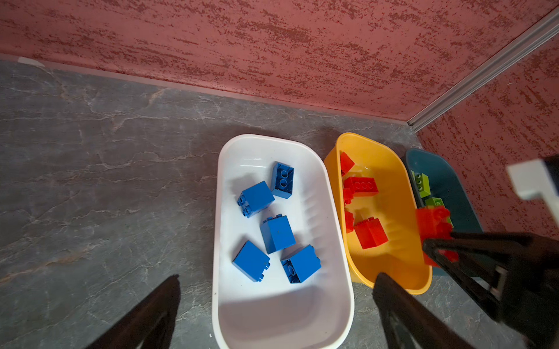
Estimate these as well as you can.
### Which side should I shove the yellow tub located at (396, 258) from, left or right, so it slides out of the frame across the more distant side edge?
Right

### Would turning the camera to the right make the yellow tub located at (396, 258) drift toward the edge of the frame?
No

